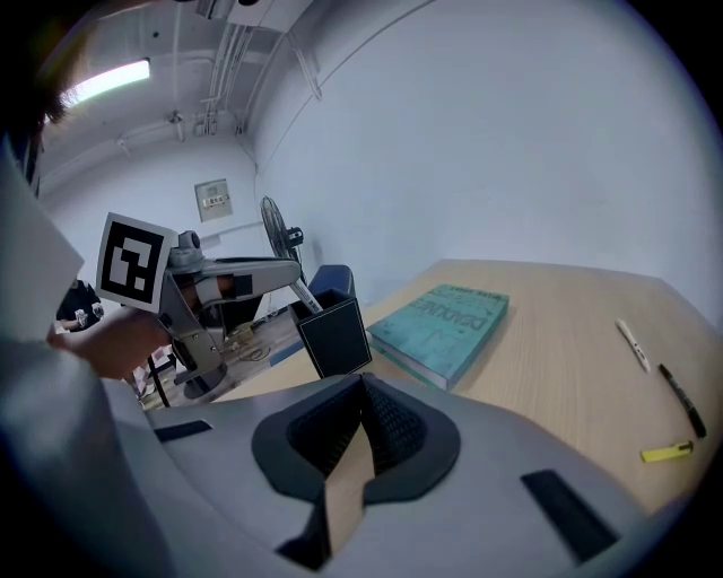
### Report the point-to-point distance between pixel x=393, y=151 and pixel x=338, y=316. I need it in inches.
Roughly 34.7 inches.

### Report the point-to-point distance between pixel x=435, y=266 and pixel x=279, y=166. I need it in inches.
Roughly 72.7 inches.

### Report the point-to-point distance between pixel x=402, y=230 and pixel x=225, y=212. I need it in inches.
Roughly 93.6 inches.

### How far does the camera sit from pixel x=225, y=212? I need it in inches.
Roughly 71.6 inches.

